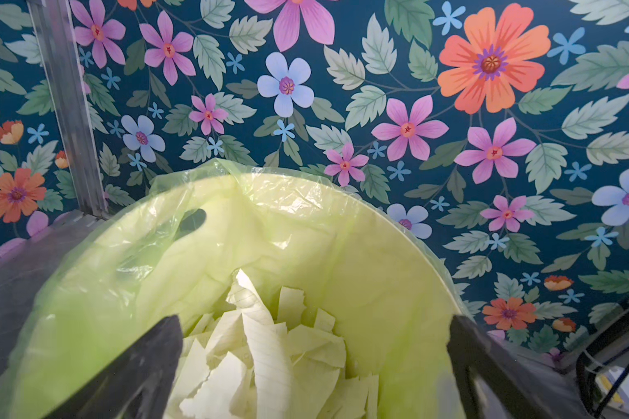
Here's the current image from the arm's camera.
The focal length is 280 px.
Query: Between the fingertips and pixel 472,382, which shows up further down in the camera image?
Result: pixel 472,382
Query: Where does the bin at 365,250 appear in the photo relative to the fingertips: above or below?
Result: above
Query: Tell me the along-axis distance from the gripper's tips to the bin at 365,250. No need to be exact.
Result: approximately 15 centimeters
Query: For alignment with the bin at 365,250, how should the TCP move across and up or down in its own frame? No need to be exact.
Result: 5 centimeters right, 10 centimeters down
